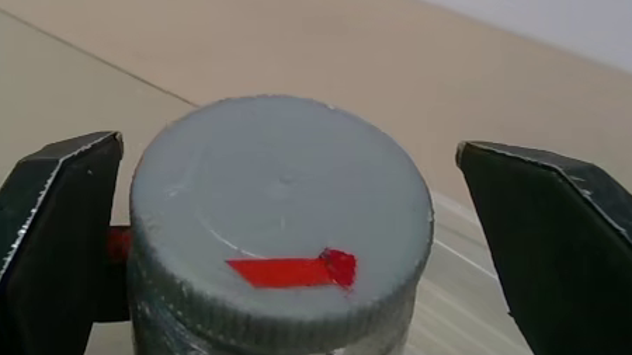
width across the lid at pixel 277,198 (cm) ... 4
